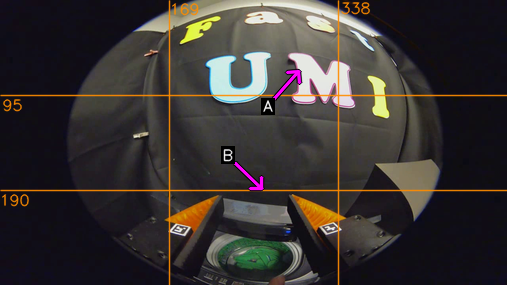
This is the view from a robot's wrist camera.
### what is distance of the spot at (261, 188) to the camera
Approx. 0.696m.

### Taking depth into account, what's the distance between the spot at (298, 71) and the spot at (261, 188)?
Approx. 0.726m.

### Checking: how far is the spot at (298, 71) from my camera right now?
Approx. 0.490m.

